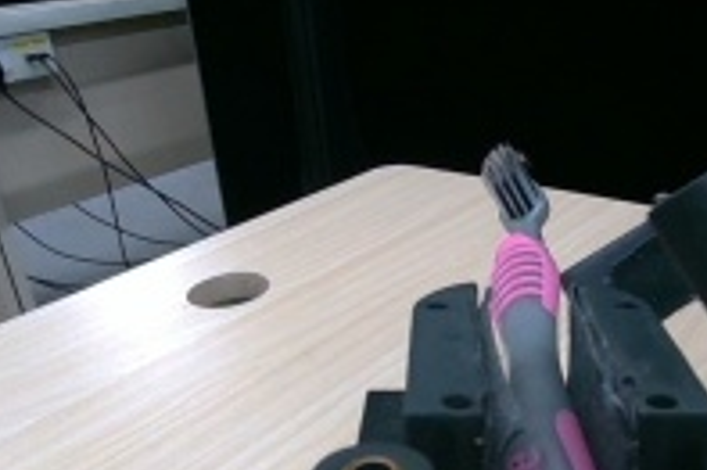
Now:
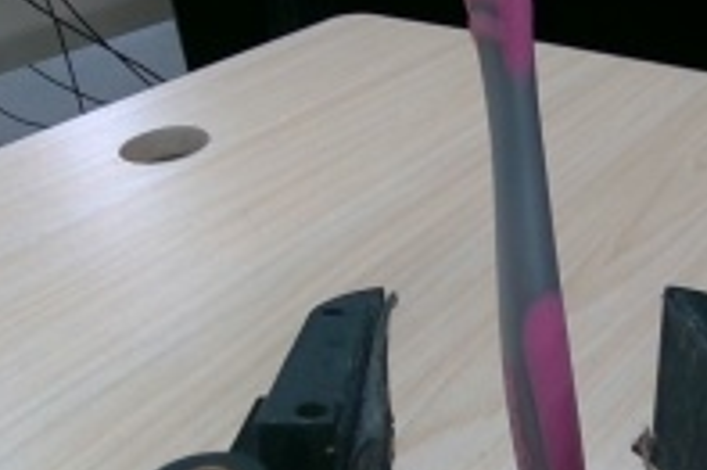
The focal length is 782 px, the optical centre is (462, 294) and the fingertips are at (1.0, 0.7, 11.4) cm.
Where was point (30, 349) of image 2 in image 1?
out of view
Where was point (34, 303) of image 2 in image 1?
[119, 440]
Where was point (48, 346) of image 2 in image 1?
out of view
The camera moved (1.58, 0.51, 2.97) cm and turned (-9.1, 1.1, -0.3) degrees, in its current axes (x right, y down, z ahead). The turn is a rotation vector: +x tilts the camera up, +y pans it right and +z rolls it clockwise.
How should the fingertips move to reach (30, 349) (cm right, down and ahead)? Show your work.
Same point in image 1: out of view, so can't triangulate
Depth by eye ≈ 28.7 cm
Right of the camera ≈ -16.0 cm
Down from the camera ≈ 2.1 cm
Offset = (right, down, depth) - fingertips = (-16.0, 2.1, 28.7) - (1.0, 0.7, 11.4) = (-17.0, 1.4, 17.3) cm
Would closing now pinch that exact spot? no
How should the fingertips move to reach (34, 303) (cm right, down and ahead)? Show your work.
Same point in image 1: (119, 440)
Lens distortion: small
With the camera's turn undone = (119, 440) rotated by (9.1, -1.1, 0.3) degrees = (106, 313)
Shift in x = 106 - 34 = 72 px
Pixels from centre = 106 - 462 = -356 px
Depth = (focal length * move right - pixels from centre * move ahead) / shift = (782 * 1.58 - (-356) * 2.97) / 72 = (1235.56 - (-1057.32)) / 72 = 2292.88 / 72 = 31.8 cm
Right of the camera = (x - centre x) * depth / focal length = (34 - 462) * 31.8 / 782 = -17.4 cm
Down from the camera = (y - centre y) * depth / focal length = (303 - 294) * 31.8 / 782 = 0.4 cm
Offset = (right, down, depth) - fingertips = (-17.4, 0.4, 31.8) - (1.0, 0.7, 11.4) = (-18.4, -0.3, 20.4) cm
Would closing now pinch that exact spot? no
